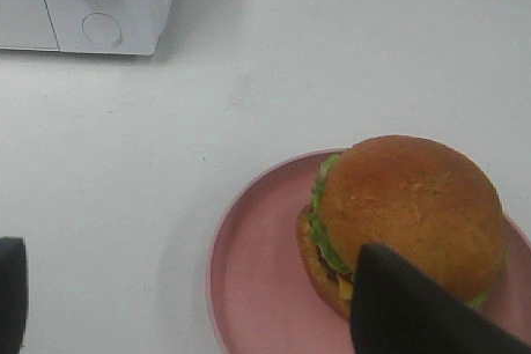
- Tell me the horizontal and vertical moves to align the end effector with the round pink plate at column 259, row 309. [cm] Roughly is fine. Spell it out.
- four centimetres right and seventeen centimetres down
- Left or right: where is the burger at column 410, row 205 relative to the jaws?
- right
- How far forward of the tool tip is the round pink plate at column 259, row 309, along the tool axis (cm)? Roughly is fine. Spell it out.
- twenty centimetres
